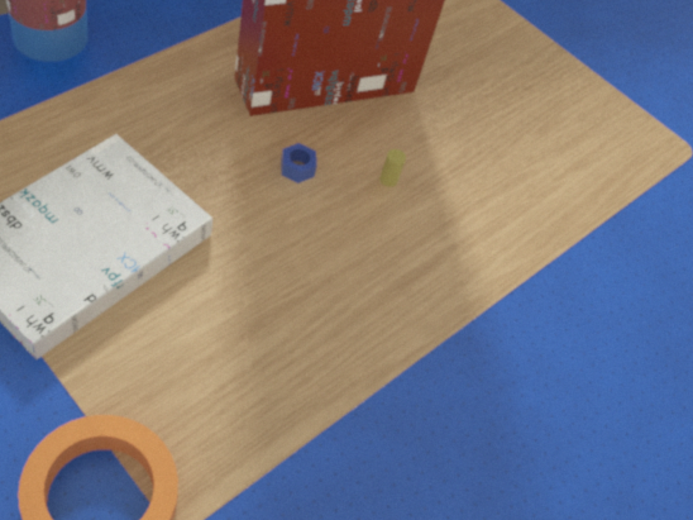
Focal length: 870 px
How far from the camera would you say the cylinder near 392,167 is? Round it. Spell it out.
Answer: eighty-three centimetres
How far from the camera would you say the book near 73,243 is? Round it. Spell it out.
Answer: seventy-one centimetres
How far from the camera would you say point 448,5 is? Round it. Spell it out.
Answer: one hundred three centimetres
How far from the camera would you say point 410,272 is? Round it. Spell it out.
Answer: seventy-nine centimetres
